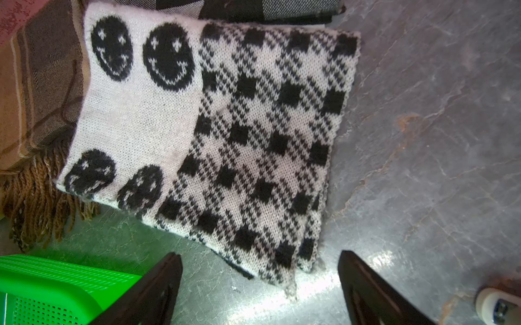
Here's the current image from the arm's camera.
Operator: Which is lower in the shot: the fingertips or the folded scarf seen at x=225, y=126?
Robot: the fingertips
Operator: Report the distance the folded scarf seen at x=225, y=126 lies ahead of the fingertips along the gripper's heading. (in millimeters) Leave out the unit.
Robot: 113
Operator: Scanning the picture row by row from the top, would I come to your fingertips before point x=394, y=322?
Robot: yes
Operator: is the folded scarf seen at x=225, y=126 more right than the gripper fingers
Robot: no
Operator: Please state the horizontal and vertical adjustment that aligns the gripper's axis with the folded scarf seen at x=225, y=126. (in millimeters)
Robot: left: 33 / up: 36
